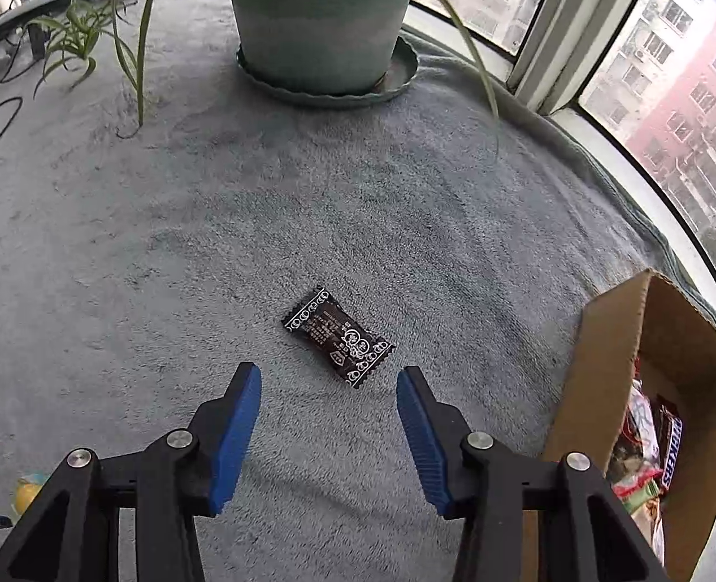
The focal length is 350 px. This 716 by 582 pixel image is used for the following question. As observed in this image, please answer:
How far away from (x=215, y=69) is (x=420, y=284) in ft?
0.820

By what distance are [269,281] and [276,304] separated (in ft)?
0.044

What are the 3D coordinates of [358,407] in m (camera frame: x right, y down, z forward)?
(0.001, 0.056, 0.162)

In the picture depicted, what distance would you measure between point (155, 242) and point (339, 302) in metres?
0.113

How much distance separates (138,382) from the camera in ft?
0.487

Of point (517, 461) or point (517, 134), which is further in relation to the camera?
point (517, 134)

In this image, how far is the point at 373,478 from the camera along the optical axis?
0.492 feet

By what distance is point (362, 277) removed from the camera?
7.33 inches

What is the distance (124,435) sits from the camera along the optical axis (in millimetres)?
137

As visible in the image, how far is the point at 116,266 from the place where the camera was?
0.168m

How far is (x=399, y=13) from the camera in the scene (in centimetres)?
18.2

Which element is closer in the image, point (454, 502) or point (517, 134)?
point (454, 502)

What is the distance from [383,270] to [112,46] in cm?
40.5

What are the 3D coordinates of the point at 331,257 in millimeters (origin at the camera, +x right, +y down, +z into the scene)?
(-14, -18, 188)

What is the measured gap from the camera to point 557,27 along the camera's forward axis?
0.566ft

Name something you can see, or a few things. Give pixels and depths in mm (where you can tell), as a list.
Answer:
- black candy wrapper (338, 343): 163 mm
- cardboard box (623, 380)
- potted spider plant (324, 13): 158 mm

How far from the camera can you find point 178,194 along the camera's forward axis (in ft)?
0.624

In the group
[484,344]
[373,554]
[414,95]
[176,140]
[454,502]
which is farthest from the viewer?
[414,95]
